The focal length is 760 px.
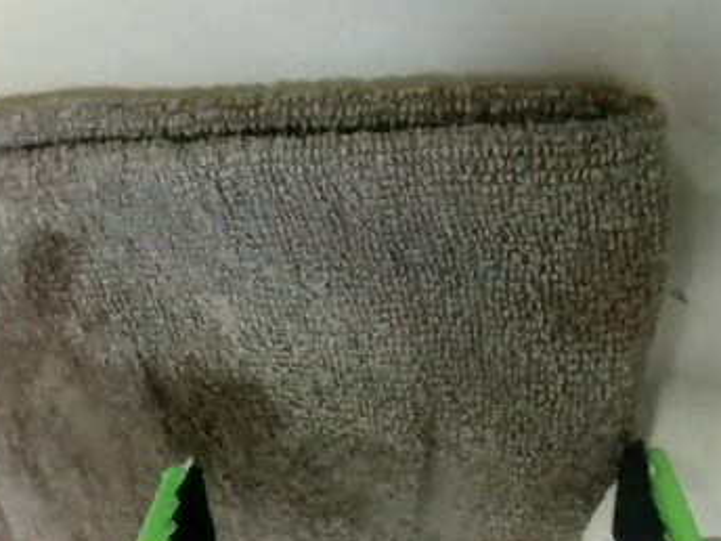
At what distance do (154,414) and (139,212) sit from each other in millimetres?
46

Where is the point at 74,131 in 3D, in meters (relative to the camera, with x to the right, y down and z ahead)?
(-0.049, -0.024, 0.125)

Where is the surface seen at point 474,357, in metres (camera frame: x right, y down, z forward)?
(0.020, 0.015, 0.133)

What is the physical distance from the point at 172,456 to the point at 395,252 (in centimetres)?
6.9

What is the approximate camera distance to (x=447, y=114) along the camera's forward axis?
0.381 ft

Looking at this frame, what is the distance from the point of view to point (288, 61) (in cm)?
12.3

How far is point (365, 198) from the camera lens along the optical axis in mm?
122

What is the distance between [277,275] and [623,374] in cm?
6.3

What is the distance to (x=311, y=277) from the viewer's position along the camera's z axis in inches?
5.13

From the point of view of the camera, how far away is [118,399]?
152 millimetres

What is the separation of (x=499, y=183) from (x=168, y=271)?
0.198 ft

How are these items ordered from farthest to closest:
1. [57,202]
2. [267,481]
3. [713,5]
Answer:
[267,481], [57,202], [713,5]

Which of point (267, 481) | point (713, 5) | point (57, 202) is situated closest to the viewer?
point (713, 5)

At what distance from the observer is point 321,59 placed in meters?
0.122

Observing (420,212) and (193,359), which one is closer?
(420,212)

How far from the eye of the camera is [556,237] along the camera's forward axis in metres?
0.120

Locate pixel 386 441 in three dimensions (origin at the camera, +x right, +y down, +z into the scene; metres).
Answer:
(0.005, 0.033, 0.145)

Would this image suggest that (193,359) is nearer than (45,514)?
Yes

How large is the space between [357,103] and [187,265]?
0.042 metres

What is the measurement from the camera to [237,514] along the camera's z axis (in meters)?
0.158

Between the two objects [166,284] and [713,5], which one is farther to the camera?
[166,284]

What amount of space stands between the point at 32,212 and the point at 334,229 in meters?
0.057

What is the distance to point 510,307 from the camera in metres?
0.127
